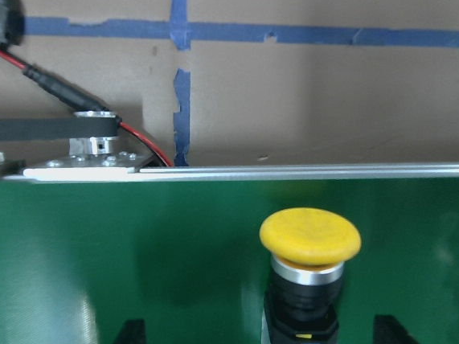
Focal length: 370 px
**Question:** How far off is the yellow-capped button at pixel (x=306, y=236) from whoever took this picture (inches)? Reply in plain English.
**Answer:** Looking through the camera, the yellow-capped button at pixel (x=306, y=236) is about 5.8 in away.

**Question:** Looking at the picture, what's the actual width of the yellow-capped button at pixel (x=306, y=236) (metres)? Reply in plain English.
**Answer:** Width-wise, the yellow-capped button at pixel (x=306, y=236) comes in at 0.041 m.

